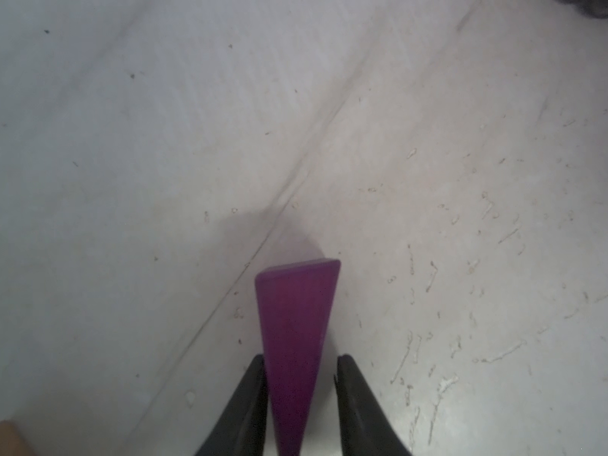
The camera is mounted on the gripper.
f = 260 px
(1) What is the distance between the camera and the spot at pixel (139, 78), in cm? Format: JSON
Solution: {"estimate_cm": 10.7}
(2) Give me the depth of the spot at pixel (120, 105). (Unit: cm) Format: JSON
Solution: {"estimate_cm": 10.6}
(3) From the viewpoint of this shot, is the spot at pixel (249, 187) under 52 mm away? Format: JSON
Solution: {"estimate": false}
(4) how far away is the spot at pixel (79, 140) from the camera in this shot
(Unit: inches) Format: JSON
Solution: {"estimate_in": 4.1}
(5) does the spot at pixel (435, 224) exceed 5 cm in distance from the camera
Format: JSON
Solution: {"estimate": true}
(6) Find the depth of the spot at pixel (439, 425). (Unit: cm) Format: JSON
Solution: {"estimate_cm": 10.2}
